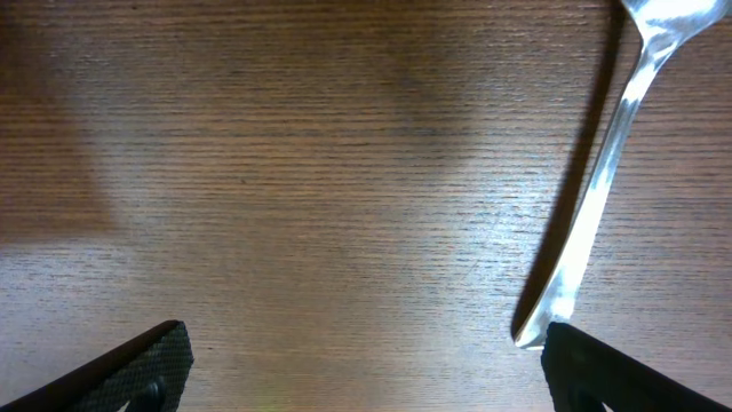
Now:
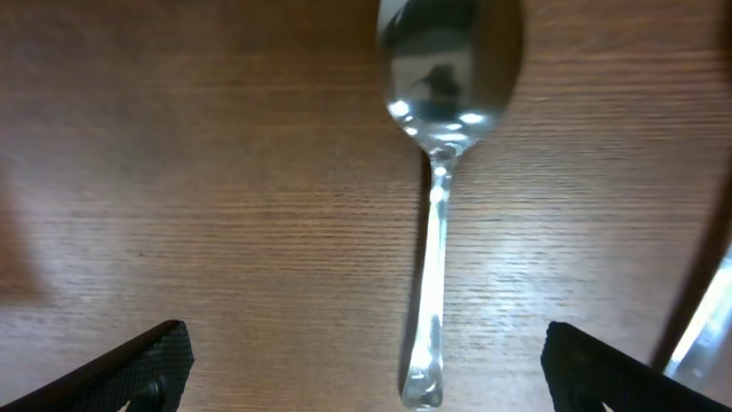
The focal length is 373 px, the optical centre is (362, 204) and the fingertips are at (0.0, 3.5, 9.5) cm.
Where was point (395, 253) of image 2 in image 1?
[543, 176]
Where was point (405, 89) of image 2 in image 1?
out of view
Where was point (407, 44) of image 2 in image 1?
out of view
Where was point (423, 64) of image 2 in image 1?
out of view
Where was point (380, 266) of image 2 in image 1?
[520, 191]
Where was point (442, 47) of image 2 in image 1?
out of view
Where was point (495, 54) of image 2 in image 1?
out of view
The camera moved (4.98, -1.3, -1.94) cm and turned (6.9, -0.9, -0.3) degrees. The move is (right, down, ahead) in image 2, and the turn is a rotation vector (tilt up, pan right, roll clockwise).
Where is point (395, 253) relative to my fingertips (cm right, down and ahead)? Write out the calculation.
Match in image 1: (543, 176)
Lens distortion: small
Corrected for the turn = (543, 176) rotated by (-6.9, 0.9, 0.3) degrees = (550, 222)
Shift in x = 550 - 395 = 155 px
Pixels from centre = 550 - 362 = 188 px
Depth = (focal length * move right - pixels from centre * move ahead) / shift = (373 * 4.98 - 188 * (-1.94)) / 155 = (1857.54 - (-364.72)) / 155 = 2222.26 / 155 = 14.3 cm
Right of the camera = (x - centre x) * depth / focal length = (395 - 362) * 14.3 / 373 = 1.3 cm
Down from the camera = (y - centre y) * depth / focal length = (253 - 204) * 14.3 / 373 = 1.9 cm
Offset = (right, down, depth) - fingertips = (1.3, 1.9, 14.3) - (0.0, 3.5, 9.5) = (1.3, -1.6, 4.8) cm
Would closing now pinch that exact spot? no
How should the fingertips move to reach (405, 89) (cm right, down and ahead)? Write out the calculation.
Match in image 1: out of view, so can't triangulate
Depth ≈ 10.8 cm
Right of the camera = (x - centre x) * depth / focal length = (405 - 362) * 10.8 / 373 = 1.2 cm
Down from the camera = (y - centre y) * depth / focal length = (89 - 204) * 10.8 / 373 = -3.3 cm
Offset = (right, down, depth) - fingertips = (1.2, -3.3, 10.8) - (0.0, 3.5, 9.5) = (1.2, -6.8, 1.3) cm
Would closing now pinch that exact spot? no
